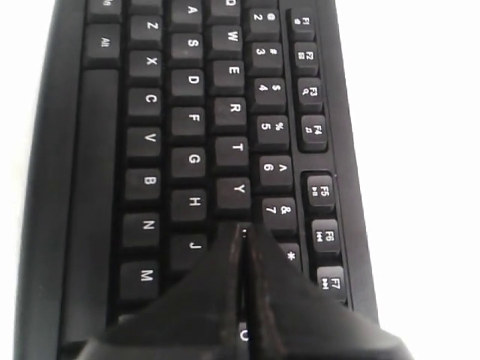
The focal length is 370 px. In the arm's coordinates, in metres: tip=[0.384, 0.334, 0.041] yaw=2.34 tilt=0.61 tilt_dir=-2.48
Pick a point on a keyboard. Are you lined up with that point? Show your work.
Keyboard: pixel (192, 115)
Where the gripper would land if lowered straight down: (235, 266)
Gap right in the image ≈ -0.021 m
Gap up in the image ≈ 0.065 m
Image right, in the arm's axes = (cos(yaw), sin(yaw)) = (cos(2.34), sin(2.34)) = (-0.696, 0.718)
Image up, in the arm's axes = (-sin(yaw), cos(yaw)) = (-0.718, -0.696)
Move = gap right * image right + gap up * image up = -0.021 * (-0.696, 0.718) + 0.065 * (-0.718, -0.696) = (-0.032, -0.060) m
Goal = tip + move = (0.384, 0.334) + (-0.032, -0.060) = (0.352, 0.274) m
Distance to move = sqrt((-0.032)^2 + (-0.060)^2) = 0.068 m
Lined up (within 0.02 m)? 0.068 >= 0.02, so no
